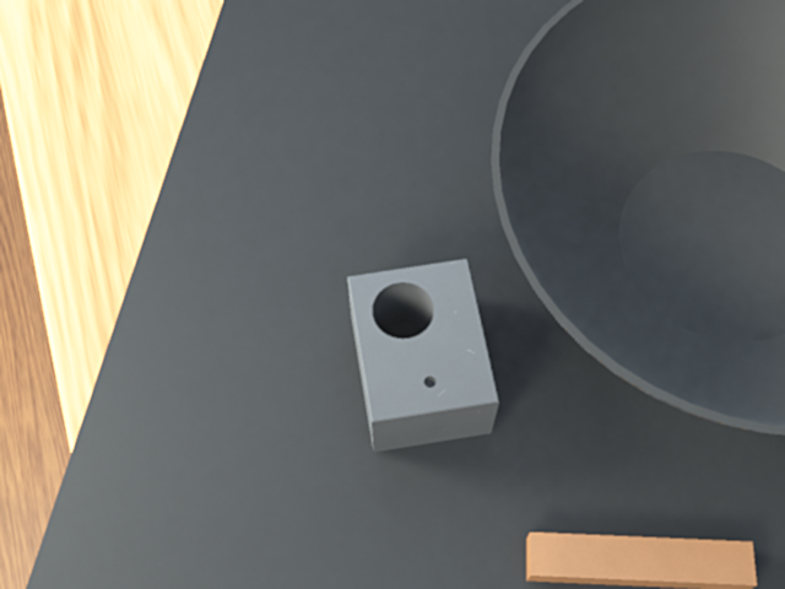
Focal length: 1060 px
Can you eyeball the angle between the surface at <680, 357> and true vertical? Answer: 50 degrees
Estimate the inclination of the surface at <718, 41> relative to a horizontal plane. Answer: 45 degrees
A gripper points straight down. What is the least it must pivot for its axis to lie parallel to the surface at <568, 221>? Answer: 49 degrees
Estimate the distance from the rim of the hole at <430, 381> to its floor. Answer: 0.4 cm
